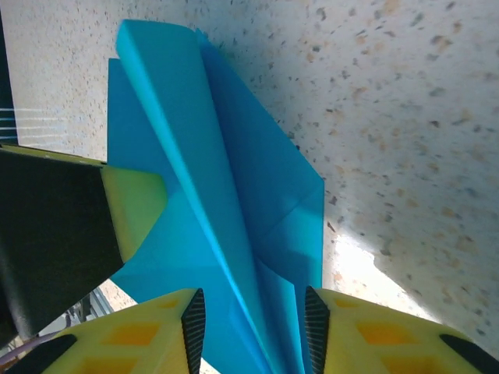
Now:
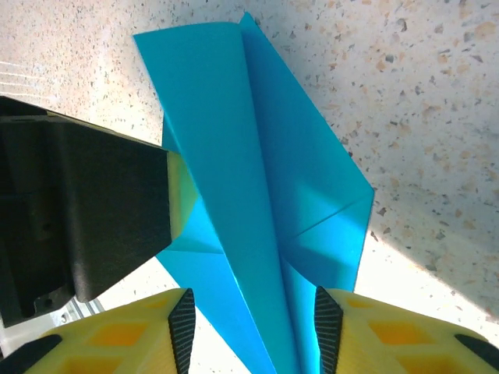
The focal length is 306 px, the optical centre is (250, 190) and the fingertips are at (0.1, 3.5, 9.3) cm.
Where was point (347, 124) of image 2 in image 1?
[291, 118]
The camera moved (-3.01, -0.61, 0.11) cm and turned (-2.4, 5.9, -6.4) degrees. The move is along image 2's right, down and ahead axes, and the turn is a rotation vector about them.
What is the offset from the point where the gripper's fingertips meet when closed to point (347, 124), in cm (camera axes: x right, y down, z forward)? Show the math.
In image 1: (291, 118)
Lens distortion: small
Without the rotation = (291, 118) rotated by (2.4, -5.9, 6.4) degrees = (268, 108)
Shift in x = 268 − 347 = -79 px
Pixels from centre = 268 − 250 = 18 px
Depth = (focal length × move right − pixels from centre × move ahead) / shift = (306 × (-3.01) − 18 × 0.11) / (-79) = (-921.06 − 1.98) / (-79) = -923.04 / (-79) = 11.7 cm
Right of the camera = (x − centre x) × depth / focal length = (347 − 250) × 11.7 / 306 = 3.7 cm
Down from the camera = (y − centre y) × depth / focal length = (124 − 190) × 11.7 / 306 = -2.5 cm
From the fingertips = (right, down, depth) − fingertips = (3.7, -2.5, 11.7) − (0.1, 3.5, 9.3) = (3.6, -6.0, 2.4) cm
Between the fingers? no
